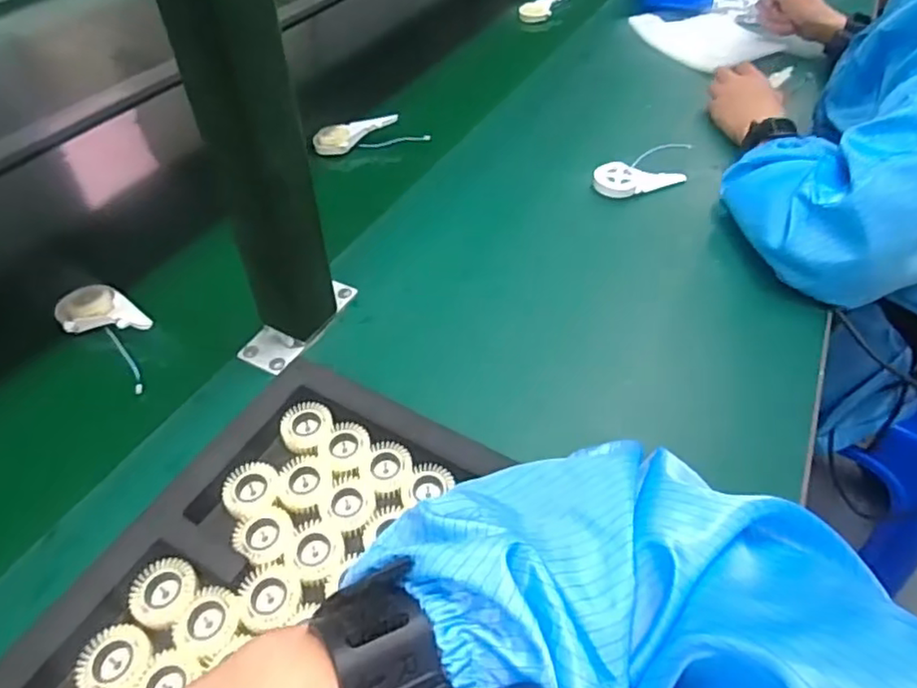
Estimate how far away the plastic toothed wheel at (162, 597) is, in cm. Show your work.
Edges: (162, 558), (162, 629)
Physical size ~ 3.7 cm
Size in pixels = 629 - 558 = 71 px
Focal length ~ 620 px
Distance = focal length * physical size / size in pixels = 620 * 3.7 / 71 = 32.3 cm
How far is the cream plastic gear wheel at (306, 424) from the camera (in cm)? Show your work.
Edges: (279, 427), (334, 427)
Physical size ~ 3.4 cm
Size in pixels = 334 - 279 = 55 px
Distance = focal length * physical size / size in pixels = 620 * 3.4 / 55 = 38.3 cm
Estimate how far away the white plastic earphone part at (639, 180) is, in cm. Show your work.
Edges: (592, 179), (686, 179)
Physical size ~ 9.2 cm
Size in pixels = 686 - 592 = 94 px
Distance = focal length * physical size / size in pixels = 620 * 9.2 / 94 = 60.7 cm
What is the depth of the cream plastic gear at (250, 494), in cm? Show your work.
Edges: (247, 463), (247, 517)
Physical size ~ 3.2 cm
Size in pixels = 517 - 463 = 54 px
Distance = focal length * physical size / size in pixels = 620 * 3.2 / 54 = 36.7 cm
